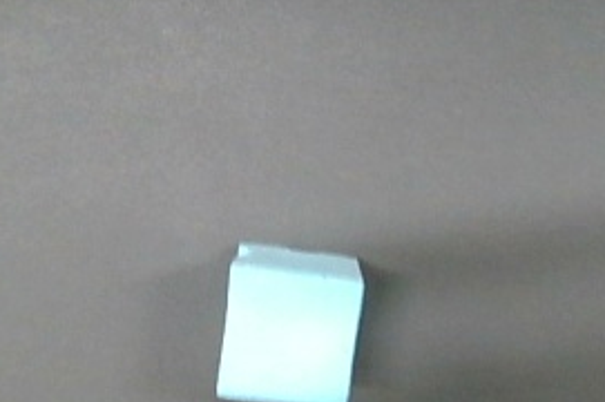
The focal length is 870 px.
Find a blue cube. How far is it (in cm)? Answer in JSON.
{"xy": [295, 331], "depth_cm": 36.7}
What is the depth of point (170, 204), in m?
0.420
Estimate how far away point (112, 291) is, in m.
0.428
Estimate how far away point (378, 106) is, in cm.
41.1
